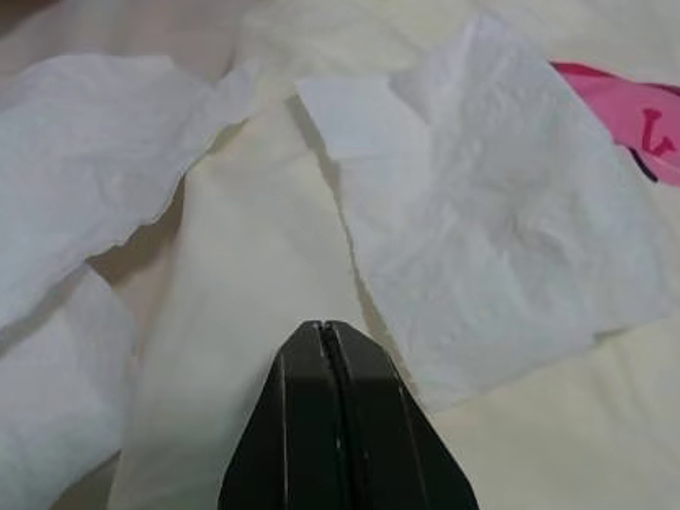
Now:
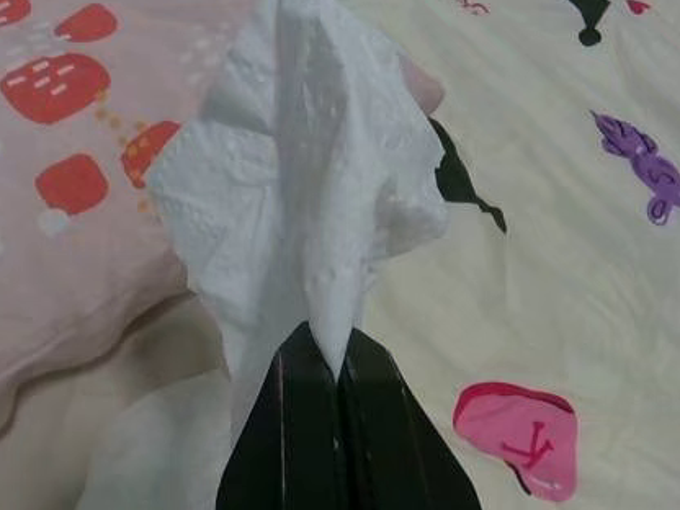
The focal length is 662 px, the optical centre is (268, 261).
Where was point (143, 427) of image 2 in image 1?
[38, 96]
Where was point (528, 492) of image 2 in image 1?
[654, 179]
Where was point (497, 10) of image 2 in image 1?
out of view
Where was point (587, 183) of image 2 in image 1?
out of view
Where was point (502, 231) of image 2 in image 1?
out of view
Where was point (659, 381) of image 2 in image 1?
out of view
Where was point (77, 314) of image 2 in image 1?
out of view
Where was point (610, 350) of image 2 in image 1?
out of view
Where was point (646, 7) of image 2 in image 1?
out of view
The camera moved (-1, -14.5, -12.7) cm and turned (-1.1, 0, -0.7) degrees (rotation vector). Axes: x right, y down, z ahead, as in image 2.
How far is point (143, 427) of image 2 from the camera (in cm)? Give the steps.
Same point in image 1: (38, 96)
Lens distortion: small
Without the rotation = (38, 96) rotated by (1.1, 0, 0.7) degrees = (39, 80)
Disparity in y = 80 - 427 = -347 px
Pixels from centre = 80 - 261 = -181 px
Depth = (focal length · move down - pixels from centre · move ahead) / disparity = (662 · (-14.5) - (-181) · (-12.7)) / (-347) = (-9599 - 2298.7) / (-347) = -11897.7 / (-347) = 34.3 cm
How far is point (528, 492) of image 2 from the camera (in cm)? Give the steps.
Same point in image 1: (654, 179)
Lens distortion: small
Without the rotation = (654, 179) rotated by (1.1, 0, 0.7) degrees = (656, 171)
Disparity in y = 171 - 492 = -321 px
Pixels from centre = 171 - 261 = -90 px
Depth = (focal length · move down - pixels from centre · move ahead) / disparity = (662 · (-14.5) - (-90) · (-12.7)) / (-321) = (-9599 - 1143) / (-321) = -10742 / (-321) = 33.5 cm
